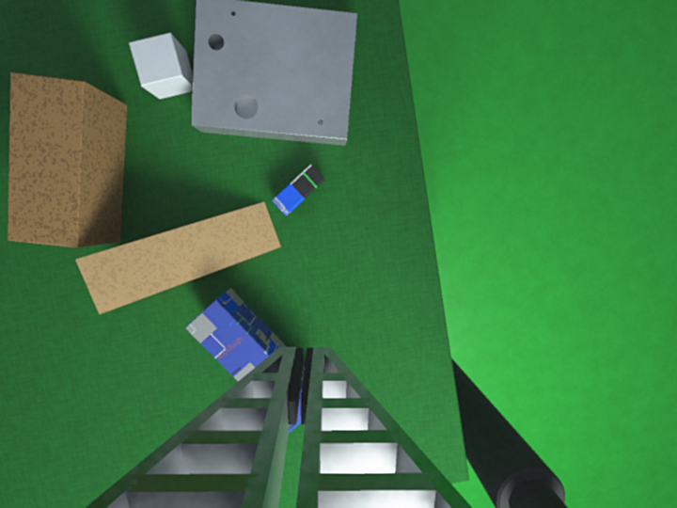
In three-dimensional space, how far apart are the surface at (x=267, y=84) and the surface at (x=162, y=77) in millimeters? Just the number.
106

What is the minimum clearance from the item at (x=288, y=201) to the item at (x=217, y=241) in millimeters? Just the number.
11

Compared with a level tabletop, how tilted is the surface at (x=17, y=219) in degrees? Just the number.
0

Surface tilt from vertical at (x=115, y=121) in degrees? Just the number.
0

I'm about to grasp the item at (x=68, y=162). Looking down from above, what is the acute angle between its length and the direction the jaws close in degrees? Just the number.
84

